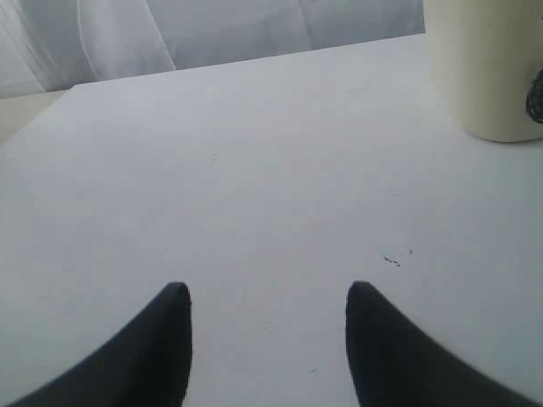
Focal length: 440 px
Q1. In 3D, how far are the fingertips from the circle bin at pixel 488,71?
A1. Around 32.3 cm.

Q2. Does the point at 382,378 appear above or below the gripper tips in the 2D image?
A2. Below.

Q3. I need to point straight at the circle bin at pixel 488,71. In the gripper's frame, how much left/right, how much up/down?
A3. 17.8 cm to the right / 4.0 cm up.

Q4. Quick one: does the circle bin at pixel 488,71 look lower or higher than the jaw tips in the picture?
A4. Higher.

